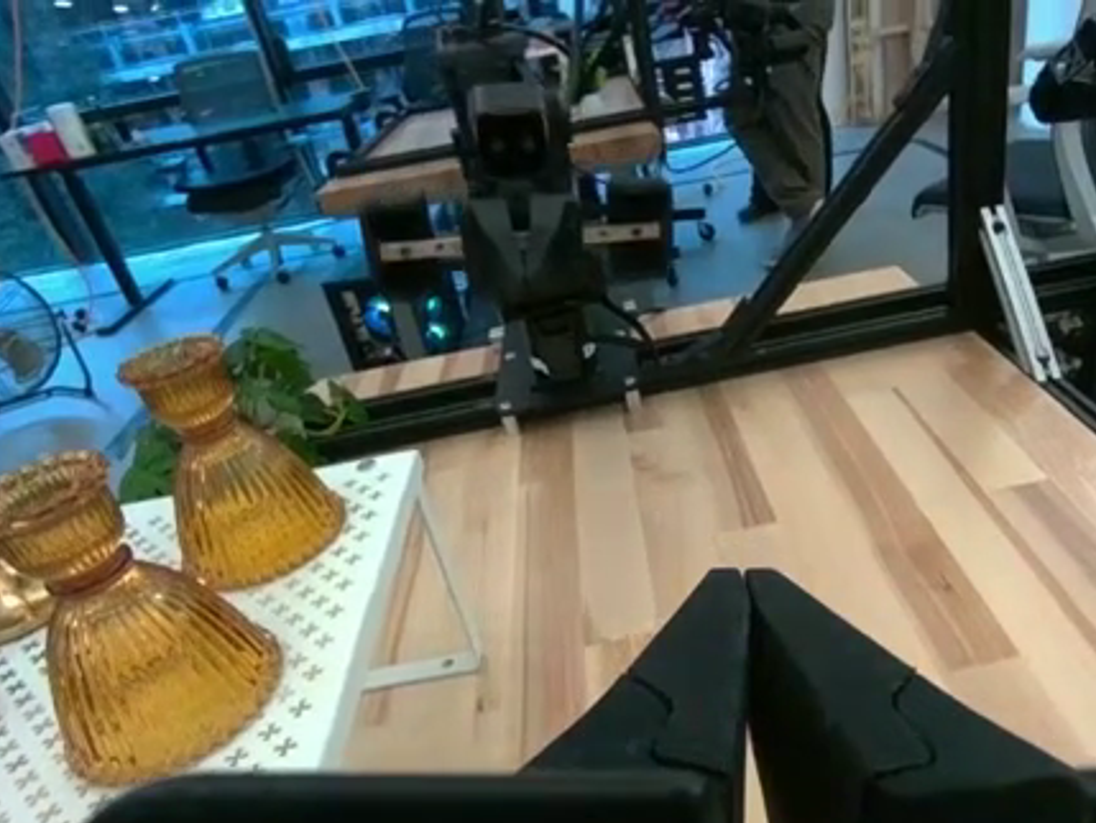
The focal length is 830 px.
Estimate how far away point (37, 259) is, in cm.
398.3
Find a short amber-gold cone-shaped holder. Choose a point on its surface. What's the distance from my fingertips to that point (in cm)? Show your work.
Where the fingertips would meet: pixel (749, 614), depth ≈ 11.0 cm
Short amber-gold cone-shaped holder: pixel (254, 507), depth ≈ 35.9 cm
Ahead = object depth - fingertip depth = 35.9 - 11.0 = 24.9 cm
Right of the fingertips ≈ -19.2 cm
Down from the fingertips ≈ -0.3 cm
Total distance = sqrt(ahead^2 + right^2 + down^2) = sqrt(24.9^2 + (-19.2)^2 + (-0.3)^2) = 31.4 cm
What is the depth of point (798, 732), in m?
0.077
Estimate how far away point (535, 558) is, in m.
0.609
